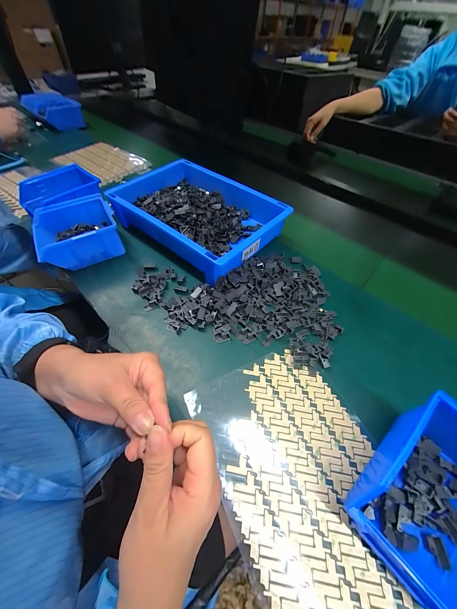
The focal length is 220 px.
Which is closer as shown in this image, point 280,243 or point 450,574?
point 450,574

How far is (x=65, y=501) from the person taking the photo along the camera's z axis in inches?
7.51

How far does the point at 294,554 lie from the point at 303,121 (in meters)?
1.054

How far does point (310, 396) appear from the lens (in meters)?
0.286

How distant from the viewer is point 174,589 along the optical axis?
0.134m

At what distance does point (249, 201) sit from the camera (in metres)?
0.457

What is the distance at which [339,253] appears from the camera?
0.450 meters

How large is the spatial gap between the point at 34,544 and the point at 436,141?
1.073 meters

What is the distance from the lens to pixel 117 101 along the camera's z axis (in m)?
0.879

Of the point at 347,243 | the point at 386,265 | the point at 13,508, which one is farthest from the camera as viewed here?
the point at 347,243

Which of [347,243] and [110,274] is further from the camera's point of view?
[347,243]

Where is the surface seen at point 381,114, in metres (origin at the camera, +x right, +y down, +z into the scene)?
(0.514, -0.639, 0.747)

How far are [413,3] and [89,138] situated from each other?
5.128 feet

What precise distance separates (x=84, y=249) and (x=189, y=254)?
17.3cm

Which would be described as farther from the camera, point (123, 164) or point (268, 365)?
point (123, 164)

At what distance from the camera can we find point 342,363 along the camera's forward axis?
31.5 centimetres

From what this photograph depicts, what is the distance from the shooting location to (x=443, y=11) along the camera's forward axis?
40.72 inches

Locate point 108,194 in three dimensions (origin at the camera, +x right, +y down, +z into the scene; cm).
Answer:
(-22.2, -20.5, 41.3)

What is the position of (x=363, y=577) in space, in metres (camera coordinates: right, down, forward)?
(0.118, 0.239, 0.195)

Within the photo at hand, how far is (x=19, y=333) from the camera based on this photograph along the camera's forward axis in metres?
0.235

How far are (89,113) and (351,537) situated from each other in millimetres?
1211

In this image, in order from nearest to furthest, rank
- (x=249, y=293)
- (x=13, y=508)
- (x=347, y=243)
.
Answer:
(x=13, y=508)
(x=249, y=293)
(x=347, y=243)

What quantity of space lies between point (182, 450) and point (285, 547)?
13.5 cm
